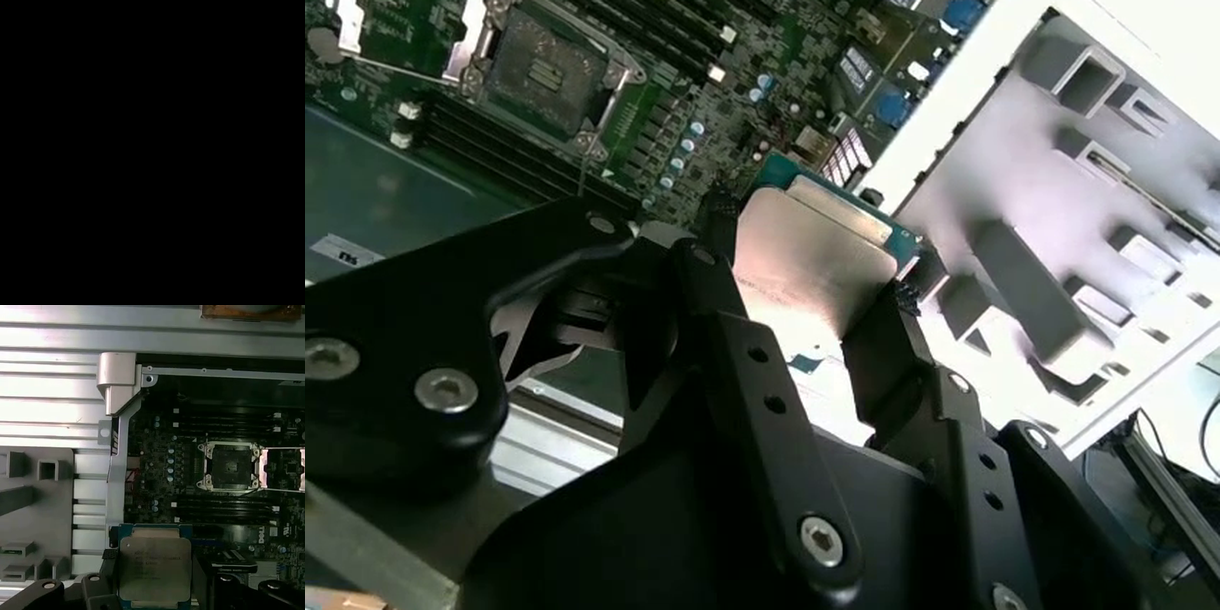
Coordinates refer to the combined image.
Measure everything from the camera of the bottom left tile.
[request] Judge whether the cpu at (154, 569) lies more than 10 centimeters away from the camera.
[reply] Yes.
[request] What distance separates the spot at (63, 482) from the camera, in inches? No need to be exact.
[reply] 15 inches.
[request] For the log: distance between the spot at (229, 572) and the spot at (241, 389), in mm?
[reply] 217 millimeters.
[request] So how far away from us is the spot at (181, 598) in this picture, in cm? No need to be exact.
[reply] 15 centimeters.
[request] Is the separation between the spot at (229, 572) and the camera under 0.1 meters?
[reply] No.
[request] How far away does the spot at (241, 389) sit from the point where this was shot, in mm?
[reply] 284 millimeters.
